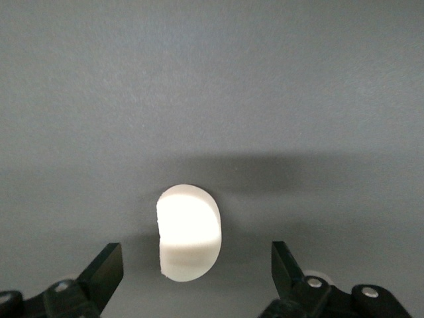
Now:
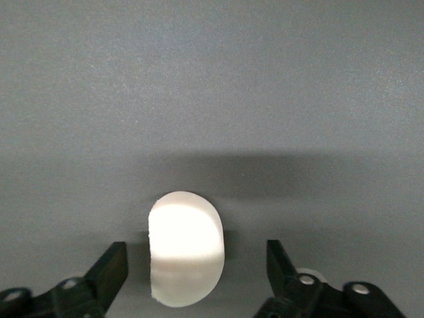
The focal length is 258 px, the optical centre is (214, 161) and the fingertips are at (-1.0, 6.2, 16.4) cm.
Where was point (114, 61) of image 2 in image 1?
[122, 75]
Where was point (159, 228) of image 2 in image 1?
[166, 215]
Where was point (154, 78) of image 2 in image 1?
[156, 88]
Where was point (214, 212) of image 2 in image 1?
[213, 202]
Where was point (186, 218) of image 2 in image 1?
[188, 207]
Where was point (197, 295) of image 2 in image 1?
[199, 272]
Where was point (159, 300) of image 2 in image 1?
[168, 276]
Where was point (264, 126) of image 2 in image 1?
[253, 126]
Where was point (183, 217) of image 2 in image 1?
[186, 206]
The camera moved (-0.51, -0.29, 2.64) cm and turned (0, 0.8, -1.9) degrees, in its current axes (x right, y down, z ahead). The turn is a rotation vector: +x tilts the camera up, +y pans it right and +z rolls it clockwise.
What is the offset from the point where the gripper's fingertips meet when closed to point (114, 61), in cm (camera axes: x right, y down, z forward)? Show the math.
Match in image 1: (122, 75)
Lens distortion: small
With the camera's turn undone = (122, 75) rotated by (0, -0.8, 1.9) degrees = (121, 71)
Shift in y = 71 - 61 = 10 px
Pixels from centre = 71 - 161 = -90 px
Depth = (focal length × move down - pixels from centre × move ahead) / shift = (258 × (-0.29) - (-90) × 2.64) / 10 = (-74.82 - (-237.6)) / 10 = 162.78 / 10 = 16.3 cm
Right of the camera = (x - centre x) × depth / focal length = (114 - 214) × 16.3 / 258 = -6.3 cm
Down from the camera = (y - centre y) × depth / focal length = (61 - 161) × 16.3 / 258 = -6.3 cm
From the fingertips = (right, down, depth) - fingertips = (-6.3, -6.3, 16.3) - (-1.0, 6.2, 16.4) = (-5.3, -12.5, -0.1) cm
If I closed now, would that point be between the fingertips? no
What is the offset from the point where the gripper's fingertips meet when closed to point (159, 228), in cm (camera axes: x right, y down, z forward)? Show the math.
Match in image 1: (166, 215)
Lens distortion: small
With the camera's turn undone = (166, 215) rotated by (0, -0.8, 1.9) degrees = (160, 213)
Shift in y = 213 - 228 = -15 px
Pixels from centre = 213 - 161 = 52 px
Depth = (focal length × move down - pixels from centre × move ahead) / shift = (258 × (-0.29) - 52 × 2.64) / (-15) = (-74.82 - 137.28) / (-15) = -212.1 / (-15) = 14.1 cm
Right of the camera = (x - centre x) × depth / focal length = (159 - 214) × 14.1 / 258 = -3.0 cm
Down from the camera = (y - centre y) × depth / focal length = (228 - 161) × 14.1 / 258 = 3.7 cm
From the fingertips = (right, down, depth) - fingertips = (-3.0, 3.7, 14.1) - (-1.0, 6.2, 16.4) = (-2.0, -2.5, -2.3) cm
If I closed now, would that point be between the fingertips? no
